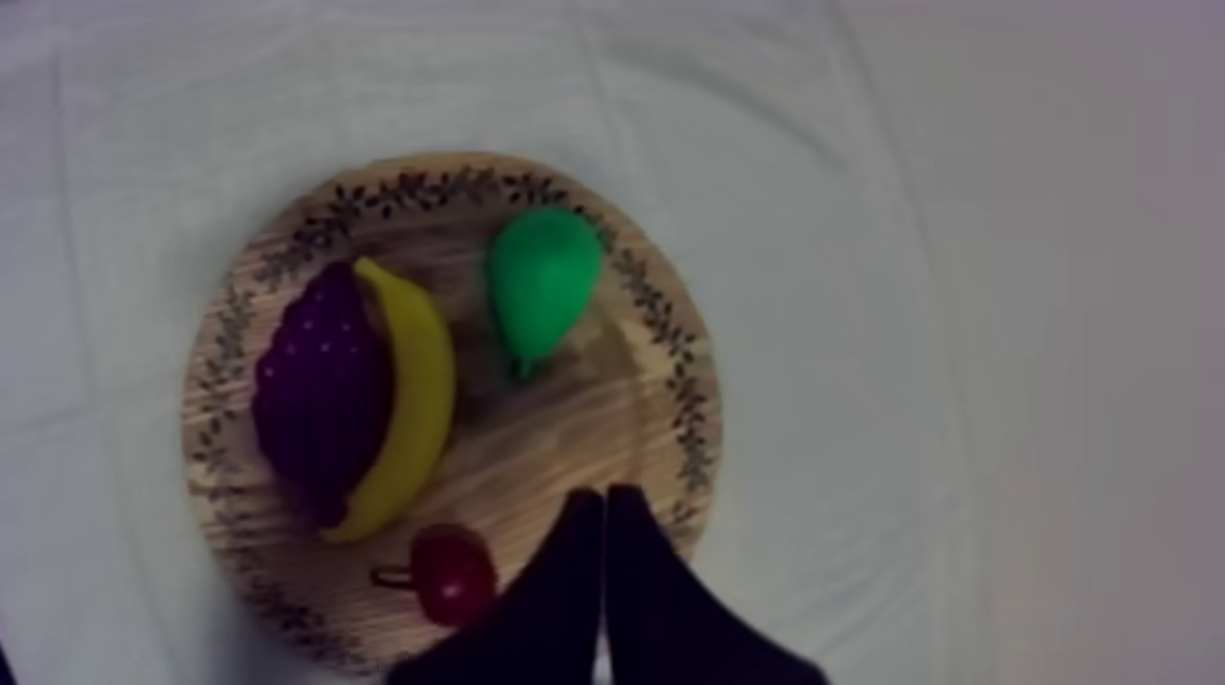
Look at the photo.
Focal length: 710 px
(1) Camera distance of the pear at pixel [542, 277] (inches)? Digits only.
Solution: 13
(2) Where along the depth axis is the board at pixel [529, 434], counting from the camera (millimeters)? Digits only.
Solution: 393
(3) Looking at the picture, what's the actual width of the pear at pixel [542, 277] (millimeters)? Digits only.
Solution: 57
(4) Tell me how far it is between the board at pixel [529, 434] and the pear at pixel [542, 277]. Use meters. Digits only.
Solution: 0.10
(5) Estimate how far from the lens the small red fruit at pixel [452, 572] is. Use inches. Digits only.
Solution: 13
